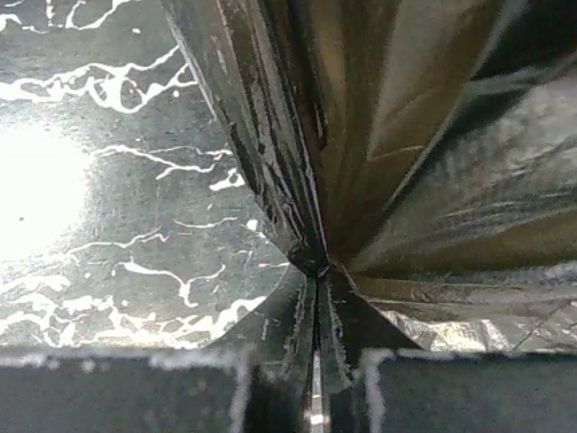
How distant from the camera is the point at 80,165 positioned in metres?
0.299

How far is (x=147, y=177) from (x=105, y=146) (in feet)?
0.095

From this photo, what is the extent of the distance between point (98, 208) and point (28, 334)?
0.083m

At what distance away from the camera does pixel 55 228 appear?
30.3cm

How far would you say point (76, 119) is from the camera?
0.293 m

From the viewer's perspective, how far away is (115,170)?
30.5cm

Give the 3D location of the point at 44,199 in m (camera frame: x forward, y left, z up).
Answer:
(0.298, 0.134, 0.010)

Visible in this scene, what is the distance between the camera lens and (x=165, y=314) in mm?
335

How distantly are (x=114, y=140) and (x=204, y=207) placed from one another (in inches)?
2.54

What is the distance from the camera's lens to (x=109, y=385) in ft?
0.115

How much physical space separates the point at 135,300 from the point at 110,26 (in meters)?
0.160

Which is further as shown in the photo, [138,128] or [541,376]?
[138,128]

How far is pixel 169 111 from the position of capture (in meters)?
0.306

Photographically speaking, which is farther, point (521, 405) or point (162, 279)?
point (162, 279)

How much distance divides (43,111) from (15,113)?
0.013 m

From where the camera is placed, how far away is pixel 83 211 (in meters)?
0.305

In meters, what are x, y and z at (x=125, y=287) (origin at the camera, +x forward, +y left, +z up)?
(0.323, 0.097, -0.042)

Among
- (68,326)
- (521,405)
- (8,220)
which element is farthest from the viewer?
(68,326)

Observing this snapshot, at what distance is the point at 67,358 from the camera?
36mm

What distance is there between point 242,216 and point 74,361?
0.982 ft

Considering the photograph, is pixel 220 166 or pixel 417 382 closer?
pixel 417 382

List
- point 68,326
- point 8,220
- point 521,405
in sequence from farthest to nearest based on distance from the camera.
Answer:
point 68,326 > point 8,220 > point 521,405

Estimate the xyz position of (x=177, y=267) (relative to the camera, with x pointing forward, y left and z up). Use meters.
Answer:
(0.330, 0.068, -0.031)
